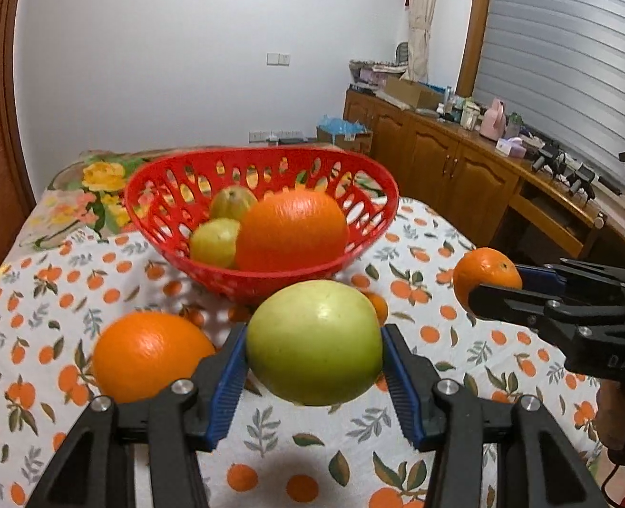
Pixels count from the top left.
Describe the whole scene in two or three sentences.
A black gripper with blue pads holds a green fruit above a surface covered with a fruit-print cloth. A red basket with fruit in it sits behind, an orange fruit lies to the left, and another gripper holds an orange fruit on the right. In the background are a white wall and a wooden cabinet with assorted items on top.
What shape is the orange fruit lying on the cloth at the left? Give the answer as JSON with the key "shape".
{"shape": "round"}
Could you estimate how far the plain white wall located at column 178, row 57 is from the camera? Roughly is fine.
146cm
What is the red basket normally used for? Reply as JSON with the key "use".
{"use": "holding fruit or other small items"}
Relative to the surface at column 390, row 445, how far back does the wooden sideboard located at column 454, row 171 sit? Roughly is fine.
118cm
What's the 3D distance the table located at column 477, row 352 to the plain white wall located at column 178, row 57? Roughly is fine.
213cm
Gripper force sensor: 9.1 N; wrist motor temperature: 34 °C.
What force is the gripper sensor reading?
The gripper force sensor reads 9.1 N.
